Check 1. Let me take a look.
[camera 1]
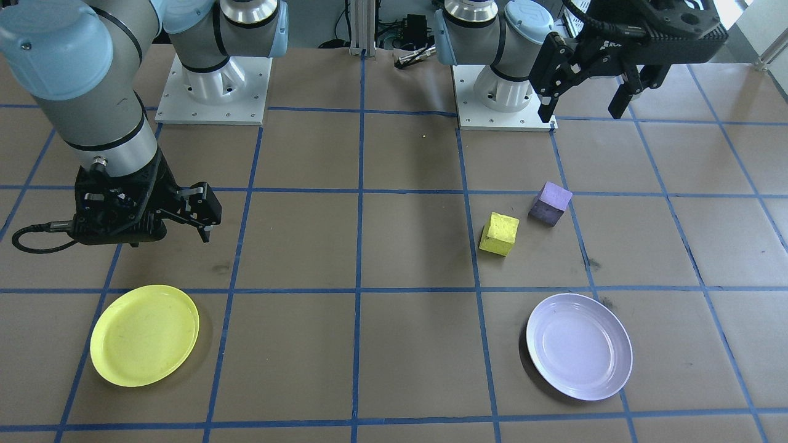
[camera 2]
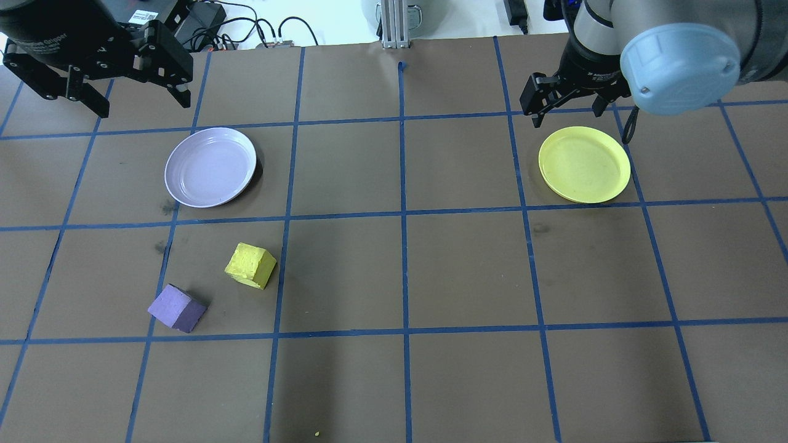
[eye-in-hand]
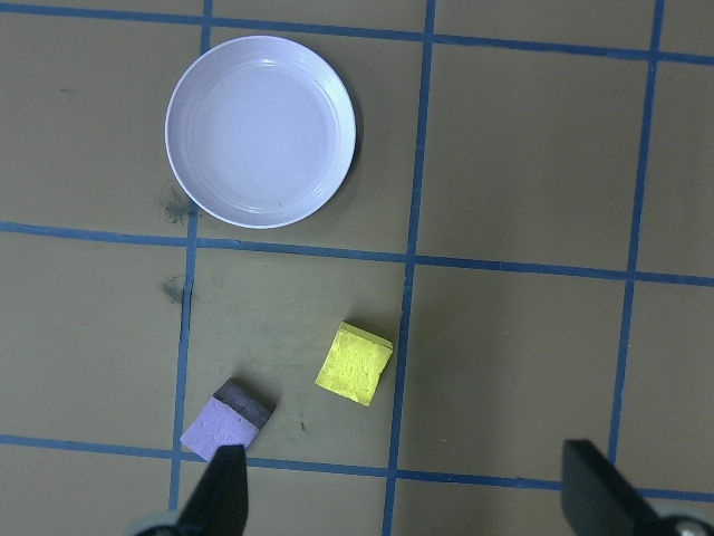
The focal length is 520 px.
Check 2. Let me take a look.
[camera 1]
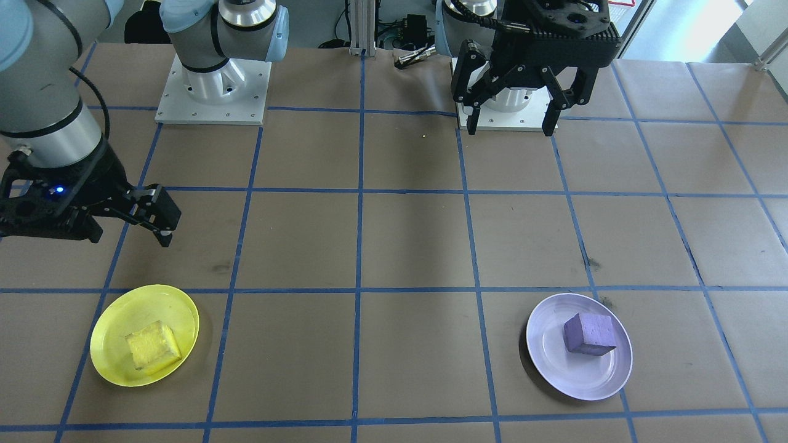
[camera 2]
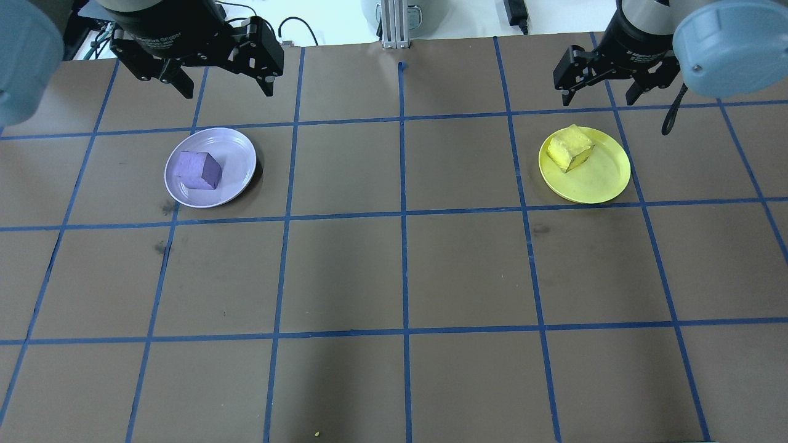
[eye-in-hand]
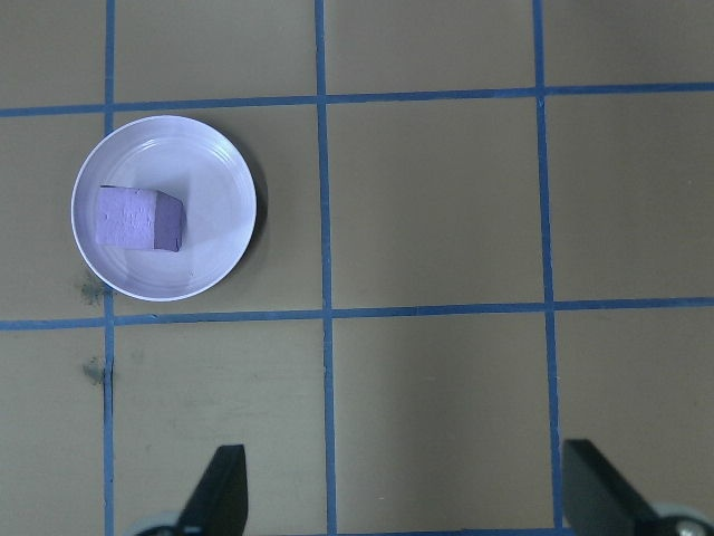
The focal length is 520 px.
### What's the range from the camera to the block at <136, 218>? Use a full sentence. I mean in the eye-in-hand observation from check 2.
The camera is separated from the block at <136, 218> by 50.5 cm.

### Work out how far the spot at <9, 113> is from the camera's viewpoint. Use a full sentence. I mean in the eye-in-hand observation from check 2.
As far as I can tell, the spot at <9, 113> is 58.4 cm from the camera.

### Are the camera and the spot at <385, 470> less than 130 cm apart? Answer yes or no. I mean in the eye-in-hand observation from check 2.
Yes

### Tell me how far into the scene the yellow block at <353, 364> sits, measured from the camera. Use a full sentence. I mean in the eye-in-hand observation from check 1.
Relative to the camera, the yellow block at <353, 364> sits at a depth of 51.1 cm.

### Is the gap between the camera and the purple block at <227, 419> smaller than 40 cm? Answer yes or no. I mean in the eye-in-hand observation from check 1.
No

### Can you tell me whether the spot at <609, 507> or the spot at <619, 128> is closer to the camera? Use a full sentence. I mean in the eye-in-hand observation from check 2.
Out of the spot at <609, 507> and the spot at <619, 128>, closest to the camera is the spot at <609, 507>.

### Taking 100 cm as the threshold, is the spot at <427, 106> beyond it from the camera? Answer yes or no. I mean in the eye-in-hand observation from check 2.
No

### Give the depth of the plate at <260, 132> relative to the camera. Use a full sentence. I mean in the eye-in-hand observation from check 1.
The plate at <260, 132> has a depth from the camera of 55.9 cm.

